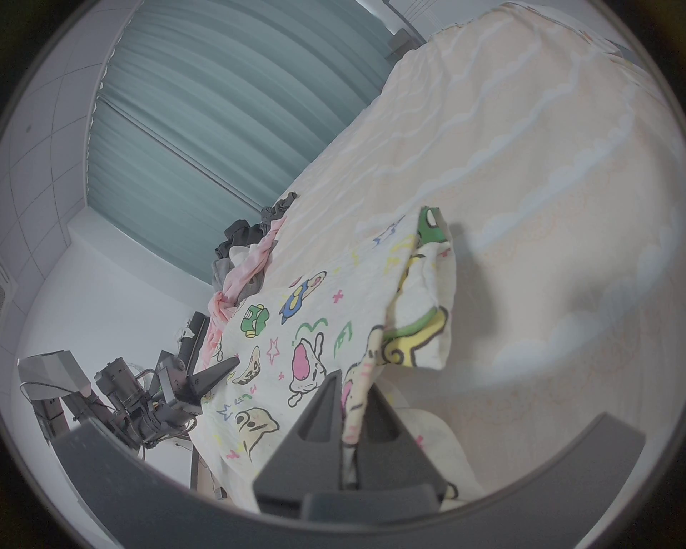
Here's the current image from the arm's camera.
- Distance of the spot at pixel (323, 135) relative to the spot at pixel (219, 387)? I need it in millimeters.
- Around 1520 mm, point to point.
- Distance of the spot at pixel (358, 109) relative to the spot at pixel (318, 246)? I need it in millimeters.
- Around 1358 mm, point to point.
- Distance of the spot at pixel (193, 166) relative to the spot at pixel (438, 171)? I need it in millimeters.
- Around 1920 mm, point to point.
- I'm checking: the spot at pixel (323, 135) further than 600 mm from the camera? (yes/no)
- Yes.
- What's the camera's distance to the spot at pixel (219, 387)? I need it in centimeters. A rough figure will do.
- Looks like 18 cm.
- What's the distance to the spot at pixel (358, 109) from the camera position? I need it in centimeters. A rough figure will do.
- 103 cm or so.
